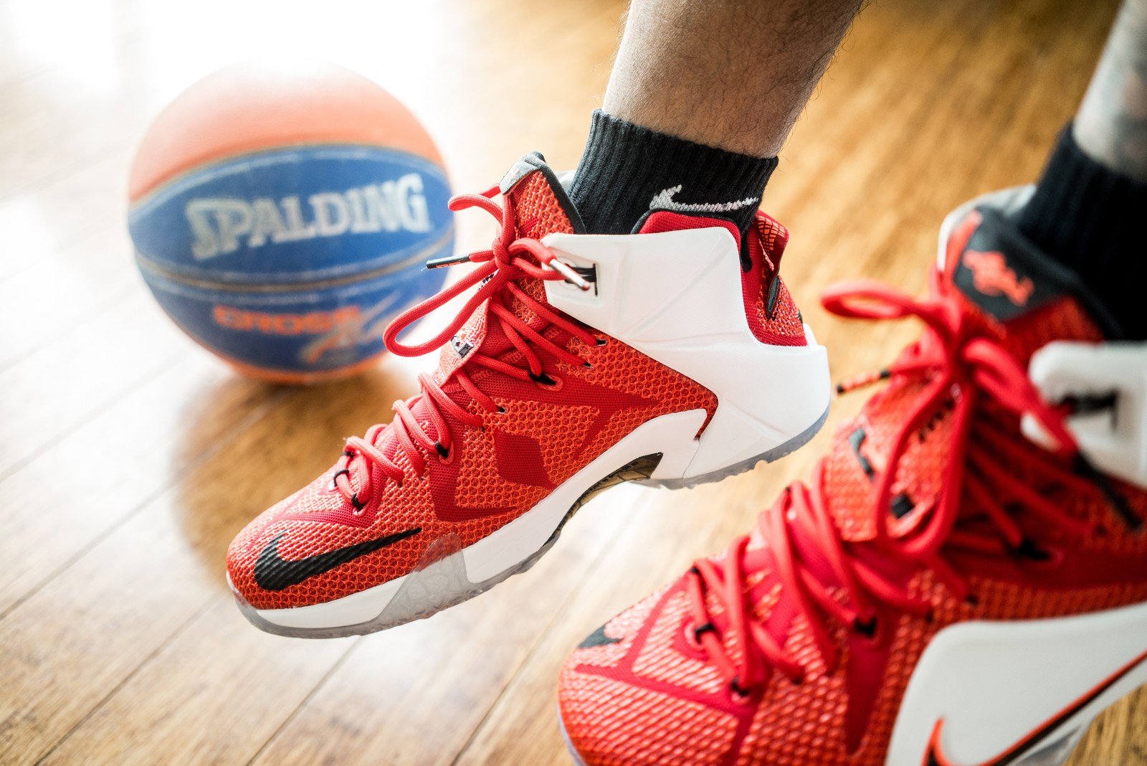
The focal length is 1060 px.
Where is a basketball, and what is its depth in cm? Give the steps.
Position in the image: (289, 216)
Edge pixels: (179, 95), (386, 325)
Size in the image = √((386 - 179)² + (325 - 95)²) = 309 px
Actual size ≈ 20.0 cm
Distance = focal length × actual size / size in the image = 1060 × 20.0 / 309 = 68.6 cm
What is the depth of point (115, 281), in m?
0.91
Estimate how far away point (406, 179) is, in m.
0.70
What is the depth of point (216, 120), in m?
0.68
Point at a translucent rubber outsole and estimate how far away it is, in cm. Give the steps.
Position in the image: (449, 556)
Edge pixels: (265, 630), (825, 419)
Size in the image = √((825 - 265)² + (630 - 419)²) = 598 px
Actual size ≈ 30.7 cm
Distance = focal length × actual size / size in the image = 1060 × 30.7 / 598 = 54.4 cm
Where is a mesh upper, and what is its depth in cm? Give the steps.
Position in the image: (485, 451)
Edge pixels: (251, 602), (779, 235)
Size in the image = √((779 - 251)² + (602 - 235)²) = 643 px
Actual size ≈ 32.5 cm
Distance = focal length × actual size / size in the image = 1060 × 32.5 / 643 = 53.6 cm
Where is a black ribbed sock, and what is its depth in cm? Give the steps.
Position in the image: (661, 177)
Edge pixels: (576, 172), (764, 186)
Size in the image = √((764 - 576)² + (186 - 172)²) = 189 px
Actual size ≈ 9.2 cm
Distance = focal length × actual size / size in the image = 1060 × 9.2 / 189 = 51.6 cm
